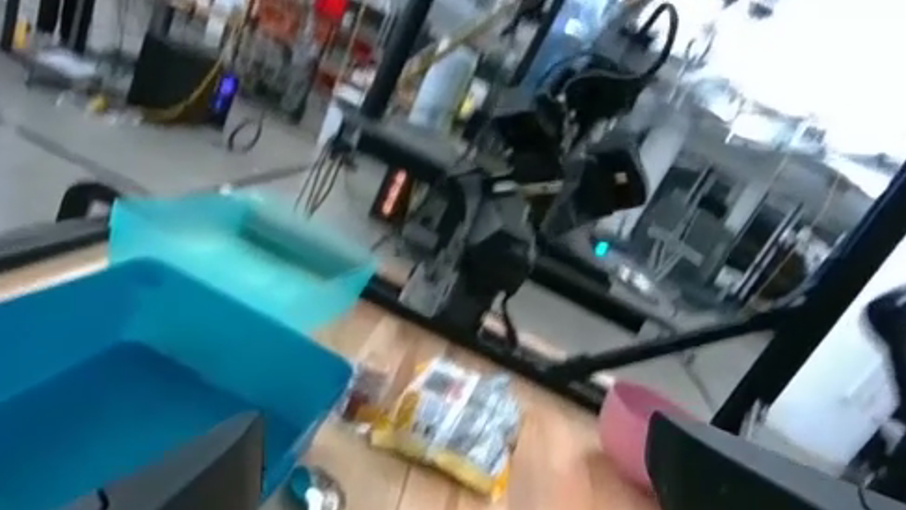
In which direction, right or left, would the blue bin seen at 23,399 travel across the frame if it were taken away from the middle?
left
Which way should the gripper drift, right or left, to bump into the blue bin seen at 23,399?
left
